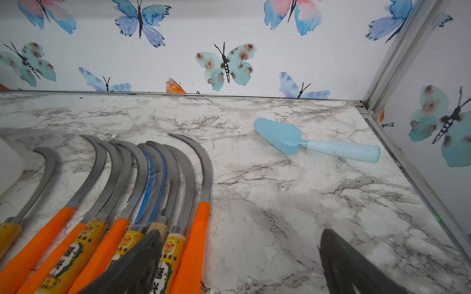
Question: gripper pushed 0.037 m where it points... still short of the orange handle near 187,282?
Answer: No

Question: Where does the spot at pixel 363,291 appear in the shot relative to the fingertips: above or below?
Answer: The spot at pixel 363,291 appears below the fingertips in the shot.

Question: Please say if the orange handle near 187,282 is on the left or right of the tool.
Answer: Left for the orange handle near 187,282.

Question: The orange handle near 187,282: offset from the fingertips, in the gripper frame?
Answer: Shift 0.047 m left, 0.088 m down and 0.022 m forward.

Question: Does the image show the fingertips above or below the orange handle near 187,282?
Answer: The fingertips appear above the orange handle near 187,282 in the image.

